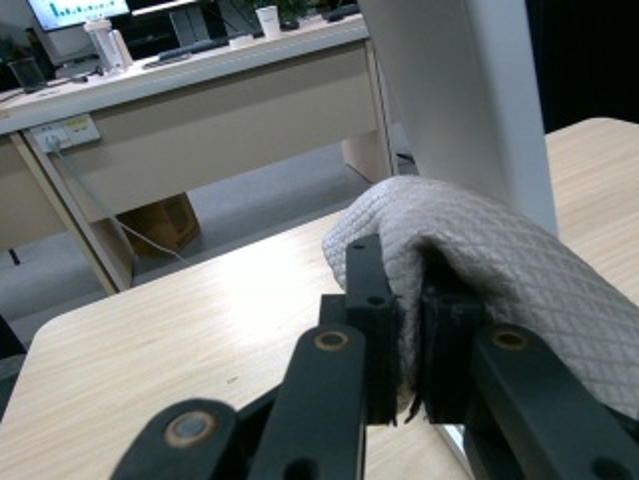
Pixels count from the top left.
<question>what is distance of the grey quilted cloth at <524, 291> to the camera
Answer in a sentence.</question>
<answer>I'd say 3.0 inches.</answer>
<question>Which of the two, the point at <32, 441> or the point at <254, 249>, is further from the camera? Answer in a sentence.</question>
<answer>That's the point at <254, 249>.</answer>
<question>For this photo, is the point at <116, 155> or the point at <586, 287> closer to the camera? Answer in a sentence.</question>
<answer>That would be the point at <586, 287>.</answer>
<question>What distance is there between the grey quilted cloth at <524, 291> and the point at <44, 183>? Tell me briefly.</question>
<answer>Best guess: 66.9 inches.</answer>
